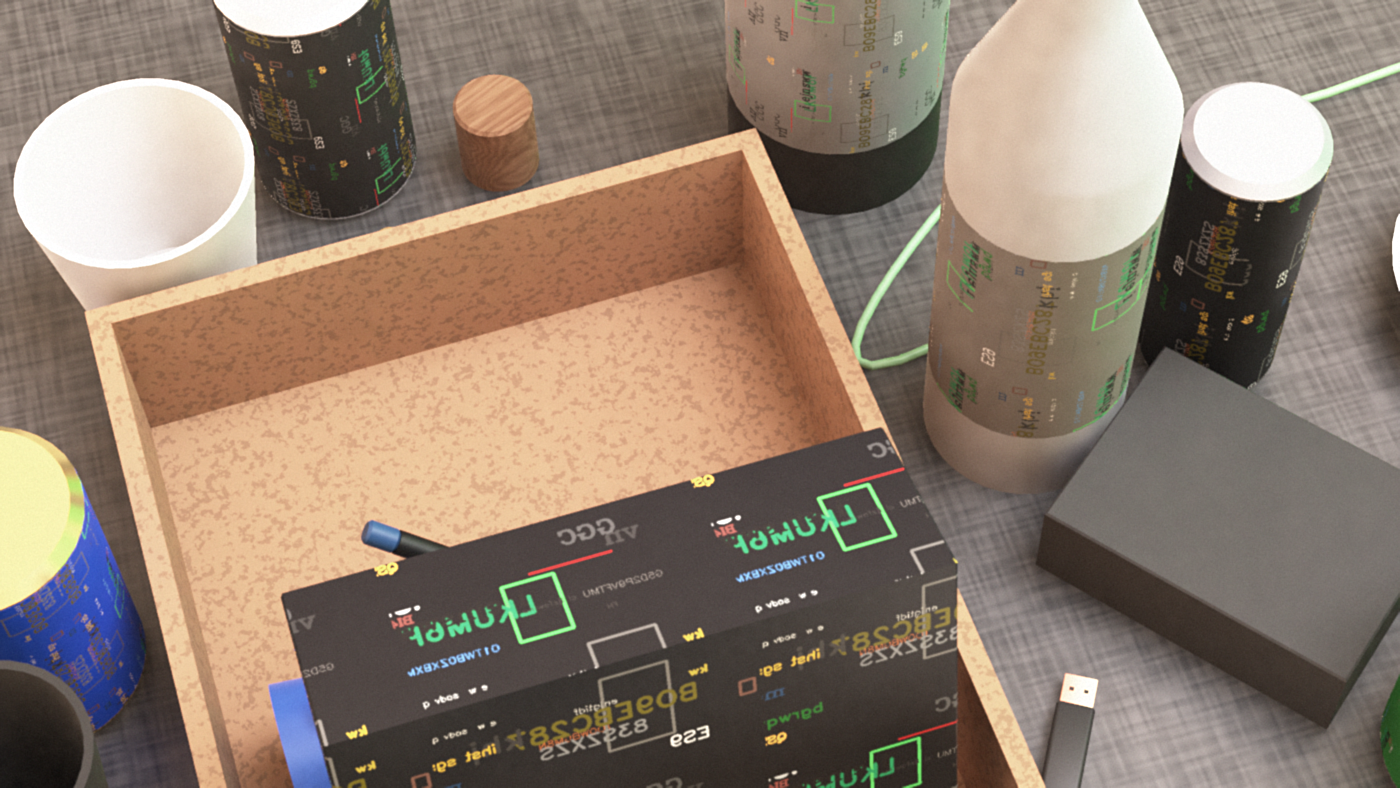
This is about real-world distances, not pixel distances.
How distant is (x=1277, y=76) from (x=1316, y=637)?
0.290 m

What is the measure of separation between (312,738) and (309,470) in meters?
0.160

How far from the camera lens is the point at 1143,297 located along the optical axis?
0.909 metres

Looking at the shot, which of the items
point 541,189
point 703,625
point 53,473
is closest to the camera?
point 703,625

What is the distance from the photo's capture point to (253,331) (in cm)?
97.5

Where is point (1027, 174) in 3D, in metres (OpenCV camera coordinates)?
(0.105, -0.070, 0.826)

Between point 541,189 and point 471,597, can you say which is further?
point 541,189

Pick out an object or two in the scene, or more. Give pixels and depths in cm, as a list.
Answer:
- box (1235, 535): 92.6 cm
- cup (139, 190): 102.4 cm

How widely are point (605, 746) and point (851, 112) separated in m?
0.337

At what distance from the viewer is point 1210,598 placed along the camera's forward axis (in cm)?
91.2

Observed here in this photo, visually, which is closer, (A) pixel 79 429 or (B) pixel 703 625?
(B) pixel 703 625

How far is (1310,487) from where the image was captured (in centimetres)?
93.6

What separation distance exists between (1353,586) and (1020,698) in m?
0.124

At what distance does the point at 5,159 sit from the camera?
1.083 metres

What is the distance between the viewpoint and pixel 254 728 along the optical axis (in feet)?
3.060

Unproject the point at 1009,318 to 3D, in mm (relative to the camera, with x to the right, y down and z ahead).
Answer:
(107, -26, 889)

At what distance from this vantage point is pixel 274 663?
94.7cm

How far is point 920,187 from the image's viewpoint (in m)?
1.063
